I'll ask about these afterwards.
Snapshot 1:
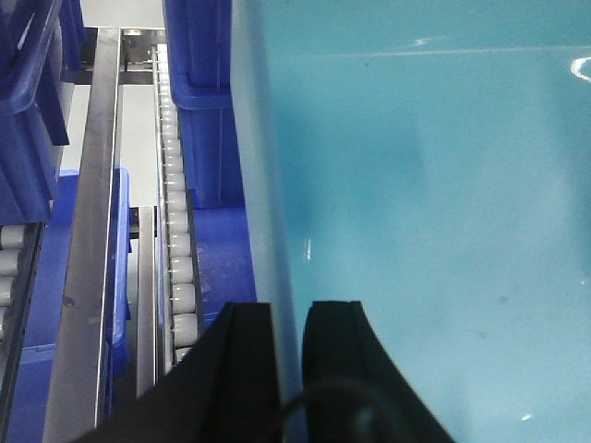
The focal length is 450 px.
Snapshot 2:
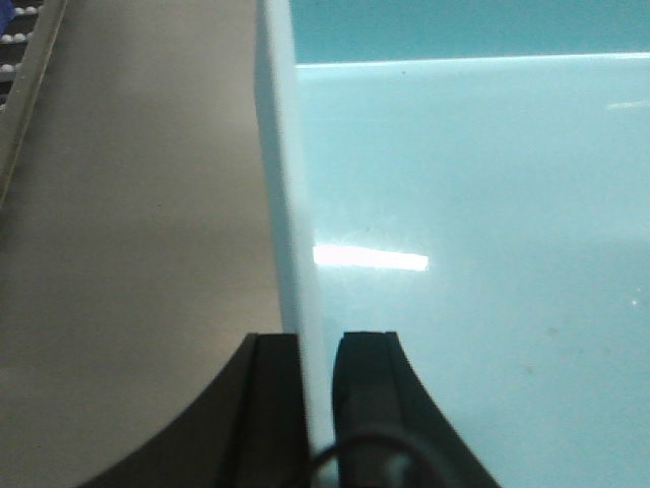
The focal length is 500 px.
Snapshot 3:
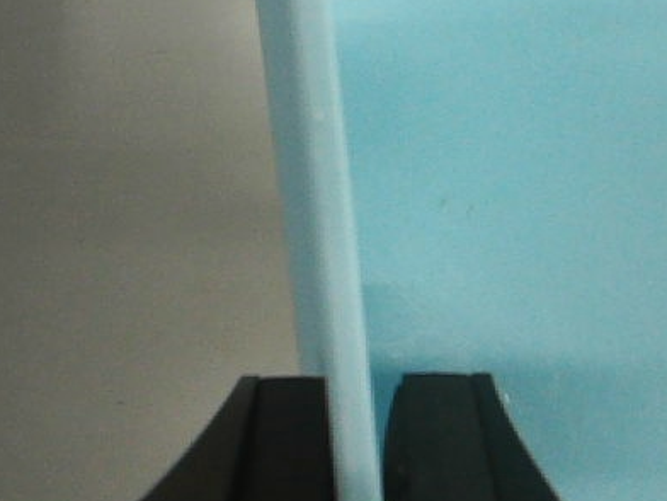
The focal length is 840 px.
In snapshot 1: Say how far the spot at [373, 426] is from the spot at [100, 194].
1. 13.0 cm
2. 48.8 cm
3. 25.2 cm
2

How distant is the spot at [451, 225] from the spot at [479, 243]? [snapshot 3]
0.6 cm

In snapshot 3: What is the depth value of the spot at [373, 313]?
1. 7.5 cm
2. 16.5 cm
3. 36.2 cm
2

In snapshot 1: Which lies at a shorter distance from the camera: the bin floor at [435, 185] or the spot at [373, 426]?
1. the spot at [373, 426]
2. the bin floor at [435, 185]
1

